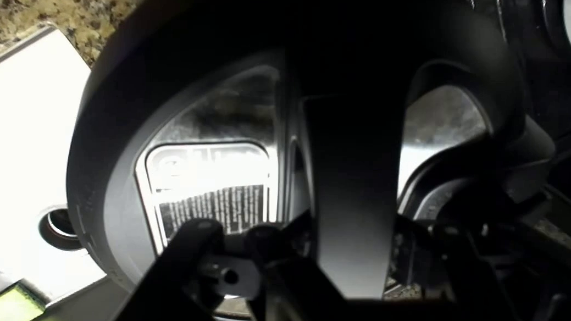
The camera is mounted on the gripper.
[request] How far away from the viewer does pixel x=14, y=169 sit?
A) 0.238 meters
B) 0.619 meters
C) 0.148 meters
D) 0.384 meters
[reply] B) 0.619 meters
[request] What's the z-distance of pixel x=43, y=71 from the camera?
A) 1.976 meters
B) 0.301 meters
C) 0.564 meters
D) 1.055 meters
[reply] C) 0.564 meters
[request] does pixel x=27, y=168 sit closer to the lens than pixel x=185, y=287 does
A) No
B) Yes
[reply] A) No
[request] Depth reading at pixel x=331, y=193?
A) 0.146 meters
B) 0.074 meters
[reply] A) 0.146 meters
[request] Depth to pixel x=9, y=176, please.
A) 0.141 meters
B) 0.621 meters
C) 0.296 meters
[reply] B) 0.621 meters
